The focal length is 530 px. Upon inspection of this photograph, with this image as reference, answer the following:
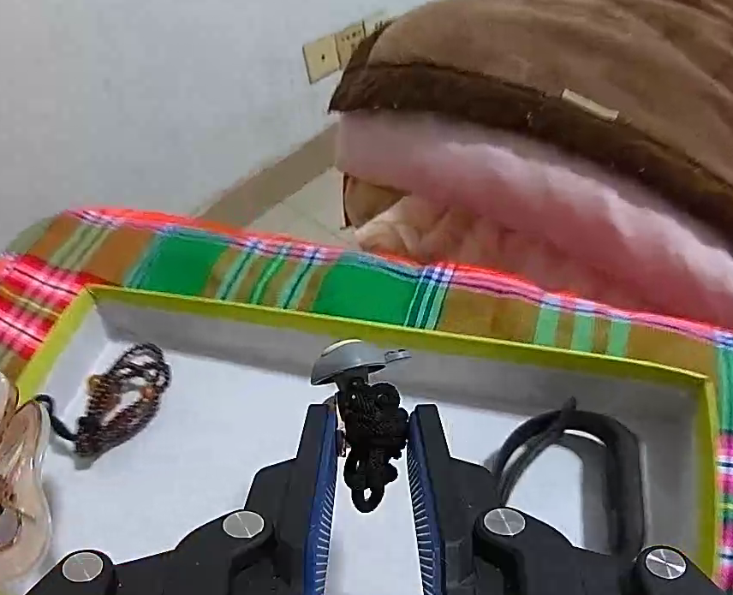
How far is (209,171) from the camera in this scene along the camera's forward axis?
100.4 cm

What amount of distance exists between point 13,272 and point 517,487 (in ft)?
1.121

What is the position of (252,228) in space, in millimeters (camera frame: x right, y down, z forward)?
(-245, -148, 1109)

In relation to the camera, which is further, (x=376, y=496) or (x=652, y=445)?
(x=652, y=445)

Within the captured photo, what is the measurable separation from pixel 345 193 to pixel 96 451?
0.347 m

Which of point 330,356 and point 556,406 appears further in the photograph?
point 556,406

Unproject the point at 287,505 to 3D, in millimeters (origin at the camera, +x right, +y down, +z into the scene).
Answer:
(-14, 36, 85)

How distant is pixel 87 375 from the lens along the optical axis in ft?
0.793

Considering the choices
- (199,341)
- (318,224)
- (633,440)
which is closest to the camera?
(633,440)

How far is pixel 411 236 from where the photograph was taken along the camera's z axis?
401mm

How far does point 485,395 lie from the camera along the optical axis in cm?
19.4

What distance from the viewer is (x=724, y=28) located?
385 millimetres

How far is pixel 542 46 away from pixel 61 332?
1.199ft

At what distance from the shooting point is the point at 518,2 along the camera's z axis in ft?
1.299

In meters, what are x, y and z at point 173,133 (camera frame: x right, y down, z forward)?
(-0.361, -0.304, 0.907)

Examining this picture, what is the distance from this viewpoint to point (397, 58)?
381 mm

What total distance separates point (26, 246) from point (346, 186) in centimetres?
29.2

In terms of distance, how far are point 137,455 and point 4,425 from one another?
7.6 cm

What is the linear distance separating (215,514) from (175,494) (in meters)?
0.021

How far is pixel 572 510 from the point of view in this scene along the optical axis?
0.163m

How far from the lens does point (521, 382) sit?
185 millimetres

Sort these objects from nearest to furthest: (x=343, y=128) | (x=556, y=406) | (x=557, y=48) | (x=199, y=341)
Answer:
(x=556, y=406)
(x=199, y=341)
(x=557, y=48)
(x=343, y=128)

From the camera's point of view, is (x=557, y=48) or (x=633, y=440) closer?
(x=633, y=440)
